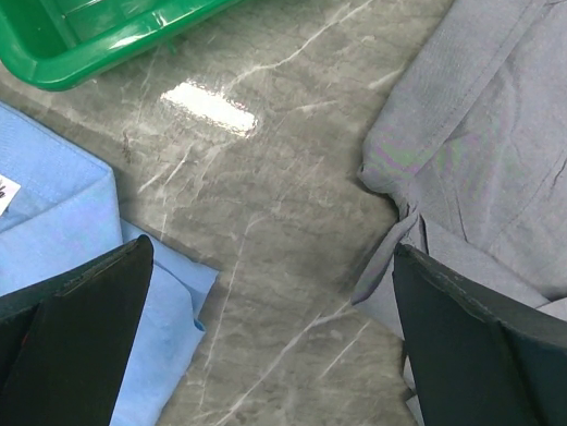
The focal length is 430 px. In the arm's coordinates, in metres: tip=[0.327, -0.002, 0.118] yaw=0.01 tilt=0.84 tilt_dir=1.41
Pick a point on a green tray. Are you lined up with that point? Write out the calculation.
Green tray: pixel (65, 7)
Going straight down, the gripper lands at: (245, 219)
Offset right in the picture ~ -0.097 m
Offset up in the picture ~ 0.115 m
Picture right, in the arm's axes = (cos(yaw), sin(yaw)) = (cos(0.01), sin(0.01)) = (1.000, 0.010)
Picture up, in the arm's axes = (-sin(yaw), cos(yaw)) = (-0.010, 1.000)
Move = offset right * picture right + offset up * picture up = -0.097 * (1.000, 0.010) + 0.115 * (-0.010, 1.000) = (-0.098, 0.114) m
New position = tip + move = (0.327, -0.002) + (-0.098, 0.114) = (0.229, 0.112) m
Distance to move = sqrt((-0.098)**2 + 0.114**2) = 0.150 m
Lined up (within 0.02 m)? 0.150 >= 0.02, so no
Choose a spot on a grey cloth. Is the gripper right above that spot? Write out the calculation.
Grey cloth: pixel (501, 145)
Going straight down, the gripper lands at: (245, 219)
Offset right in the picture ~ 0.157 m
Offset up in the picture ~ 0.046 m
Picture right, in the arm's axes = (cos(yaw), sin(yaw)) = (cos(0.01), sin(0.01)) = (1.000, 0.010)
Picture up, in the arm's axes = (-sin(yaw), cos(yaw)) = (-0.010, 1.000)
Move = offset right * picture right + offset up * picture up = 0.157 * (1.000, 0.010) + 0.046 * (-0.010, 1.000) = (0.157, 0.048) m
New position = tip + move = (0.327, -0.002) + (0.157, 0.048) = (0.484, 0.046) m
Distance to move = sqrt(0.157**2 + 0.048**2) = 0.164 m
Lined up (within 0.02 m)? 0.164 >= 0.02, so no
